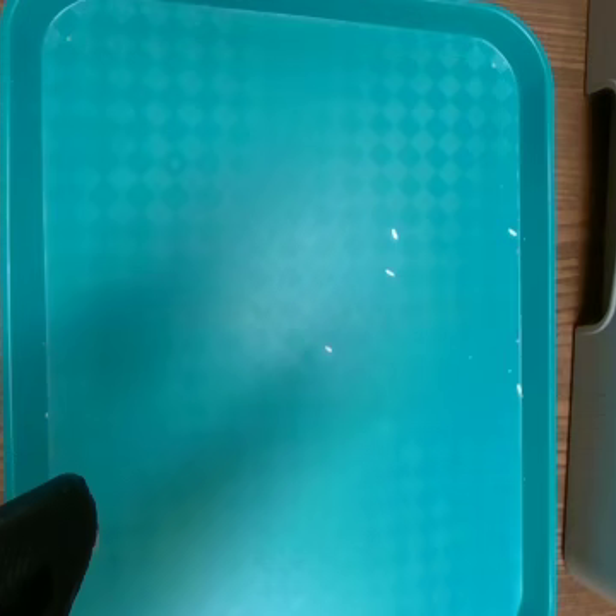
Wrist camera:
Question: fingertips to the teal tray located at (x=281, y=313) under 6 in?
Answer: Nope.

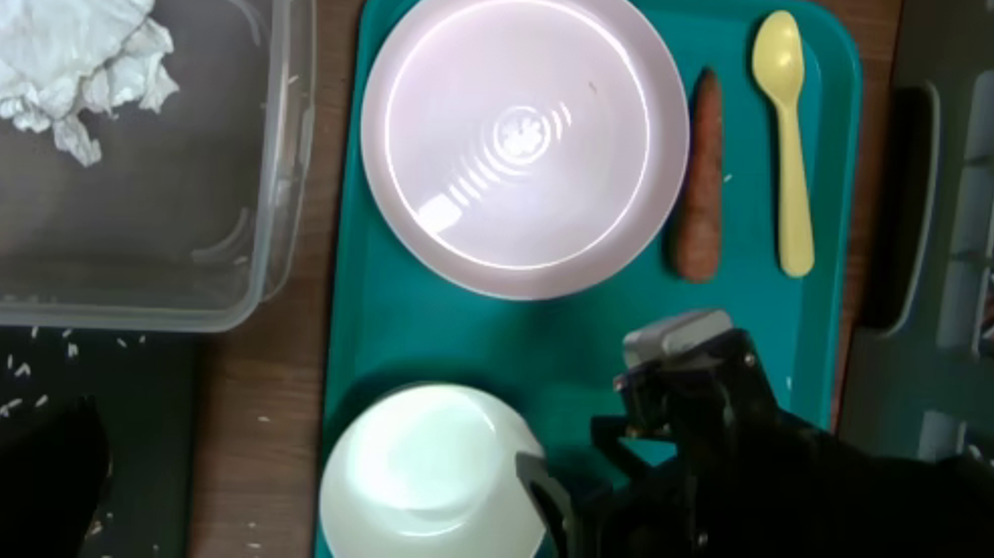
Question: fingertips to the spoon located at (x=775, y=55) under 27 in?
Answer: Yep.

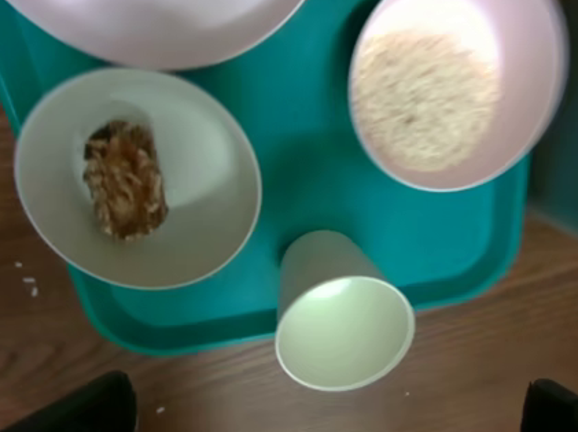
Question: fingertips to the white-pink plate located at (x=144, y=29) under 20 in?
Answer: Yep.

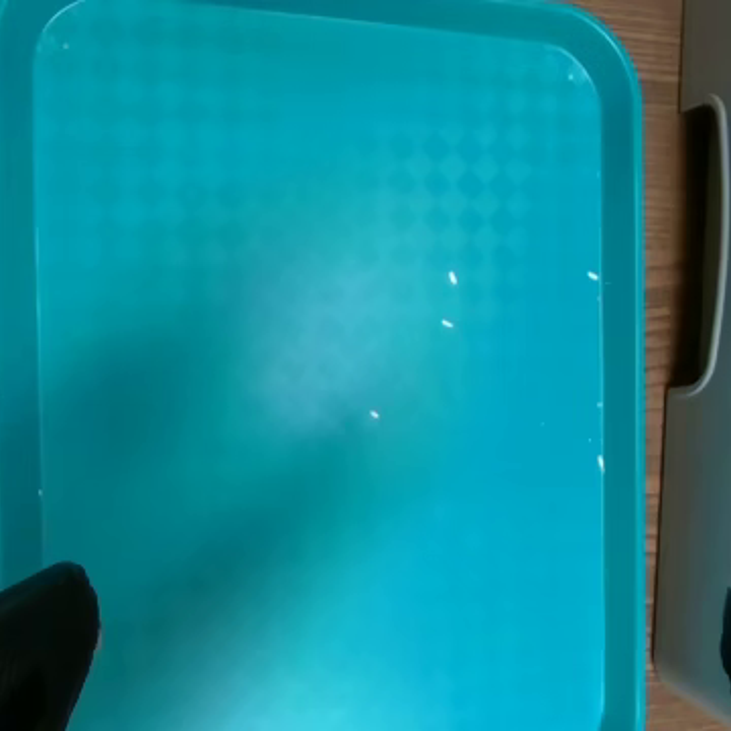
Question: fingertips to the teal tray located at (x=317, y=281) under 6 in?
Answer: Nope.

